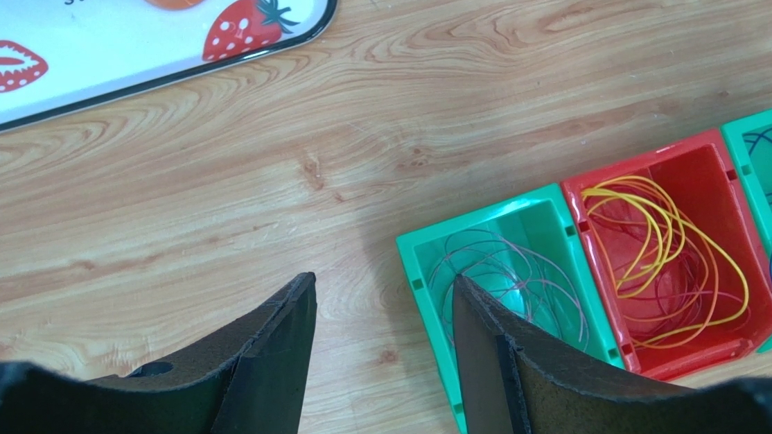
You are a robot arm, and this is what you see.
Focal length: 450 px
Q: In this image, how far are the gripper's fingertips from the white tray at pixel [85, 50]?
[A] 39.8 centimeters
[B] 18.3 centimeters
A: [A] 39.8 centimeters
